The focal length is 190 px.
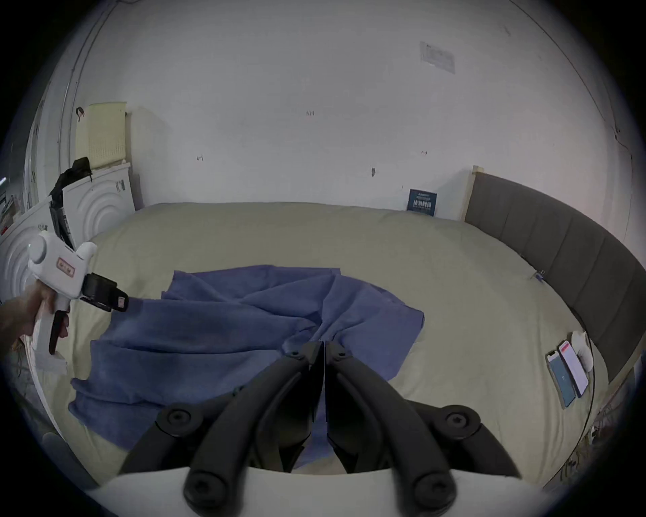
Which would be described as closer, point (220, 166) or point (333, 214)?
point (333, 214)

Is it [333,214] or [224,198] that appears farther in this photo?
[224,198]

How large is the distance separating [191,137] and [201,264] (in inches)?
36.49

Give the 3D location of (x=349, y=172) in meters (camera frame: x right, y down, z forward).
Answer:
(0.132, -0.434, 0.893)

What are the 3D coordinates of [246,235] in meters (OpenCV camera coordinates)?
(-0.231, -0.072, 0.545)

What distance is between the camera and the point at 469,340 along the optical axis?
0.800 feet

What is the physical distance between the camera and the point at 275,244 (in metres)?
0.494

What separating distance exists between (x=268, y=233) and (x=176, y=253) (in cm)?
27.7

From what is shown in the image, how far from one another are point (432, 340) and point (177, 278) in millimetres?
476

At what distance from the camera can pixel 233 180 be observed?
917mm

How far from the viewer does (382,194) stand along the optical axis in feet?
3.089

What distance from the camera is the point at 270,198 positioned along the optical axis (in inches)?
38.08

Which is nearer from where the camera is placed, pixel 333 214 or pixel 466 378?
pixel 466 378

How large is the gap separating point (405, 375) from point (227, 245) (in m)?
0.494

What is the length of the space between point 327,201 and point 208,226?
0.600 m

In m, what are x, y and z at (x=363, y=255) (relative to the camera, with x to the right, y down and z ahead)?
(0.102, -0.008, 0.471)

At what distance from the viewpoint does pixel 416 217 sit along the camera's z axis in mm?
824

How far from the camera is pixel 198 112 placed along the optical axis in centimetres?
70.2

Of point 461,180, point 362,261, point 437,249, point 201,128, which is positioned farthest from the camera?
point 461,180

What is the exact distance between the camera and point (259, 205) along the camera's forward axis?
33.82 inches

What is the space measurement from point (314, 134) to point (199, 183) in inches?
28.27

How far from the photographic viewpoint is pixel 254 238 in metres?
0.520

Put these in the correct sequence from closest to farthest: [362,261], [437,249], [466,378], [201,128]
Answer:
1. [466,378]
2. [362,261]
3. [437,249]
4. [201,128]
